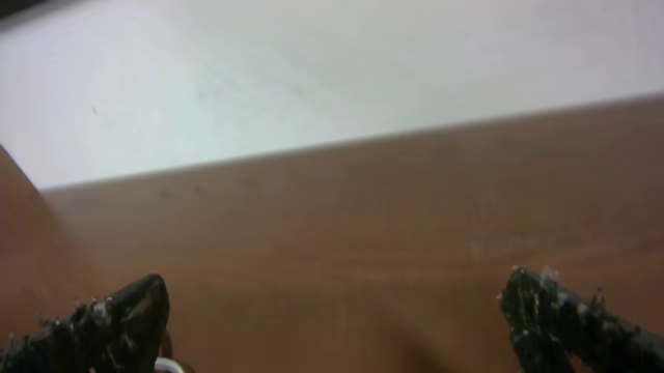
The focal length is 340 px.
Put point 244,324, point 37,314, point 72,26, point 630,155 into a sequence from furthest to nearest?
1. point 72,26
2. point 37,314
3. point 630,155
4. point 244,324

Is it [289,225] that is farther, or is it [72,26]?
[72,26]

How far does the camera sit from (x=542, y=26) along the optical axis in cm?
48.1

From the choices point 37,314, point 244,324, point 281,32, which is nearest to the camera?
point 244,324

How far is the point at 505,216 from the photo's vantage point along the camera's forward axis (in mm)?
358

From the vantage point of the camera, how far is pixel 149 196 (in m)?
0.664

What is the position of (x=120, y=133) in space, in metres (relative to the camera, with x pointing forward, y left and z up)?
(0.738, 0.459, 0.115)

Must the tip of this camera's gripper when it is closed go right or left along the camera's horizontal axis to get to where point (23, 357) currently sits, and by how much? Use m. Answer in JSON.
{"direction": "left", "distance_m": 0.051}

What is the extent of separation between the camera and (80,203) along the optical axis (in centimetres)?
73.5

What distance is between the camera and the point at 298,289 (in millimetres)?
346

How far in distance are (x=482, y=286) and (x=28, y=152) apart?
3.444 feet

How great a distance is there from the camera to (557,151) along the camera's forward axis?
1.415 ft

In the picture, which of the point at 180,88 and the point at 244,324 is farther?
the point at 180,88

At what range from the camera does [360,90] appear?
58.0 cm

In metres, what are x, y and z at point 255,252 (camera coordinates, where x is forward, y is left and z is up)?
(0.419, 0.091, -0.084)

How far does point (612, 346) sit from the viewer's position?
6.0 centimetres

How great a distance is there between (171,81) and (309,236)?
1.468ft

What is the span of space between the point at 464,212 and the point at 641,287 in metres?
0.158

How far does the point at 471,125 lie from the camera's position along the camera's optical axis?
56.0 cm

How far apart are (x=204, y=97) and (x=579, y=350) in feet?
2.234

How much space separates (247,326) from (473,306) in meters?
0.205

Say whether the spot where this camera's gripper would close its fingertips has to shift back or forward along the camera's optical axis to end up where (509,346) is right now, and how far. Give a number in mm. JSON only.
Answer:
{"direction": "forward", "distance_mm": 147}

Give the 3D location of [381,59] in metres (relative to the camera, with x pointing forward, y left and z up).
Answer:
(0.547, -0.085, 0.205)

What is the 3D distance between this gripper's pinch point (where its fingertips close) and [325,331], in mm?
221

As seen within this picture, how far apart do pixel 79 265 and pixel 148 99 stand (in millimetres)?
342

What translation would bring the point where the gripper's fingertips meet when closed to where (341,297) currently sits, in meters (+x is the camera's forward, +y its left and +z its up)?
(0.227, -0.013, -0.073)

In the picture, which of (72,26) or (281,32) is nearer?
(281,32)
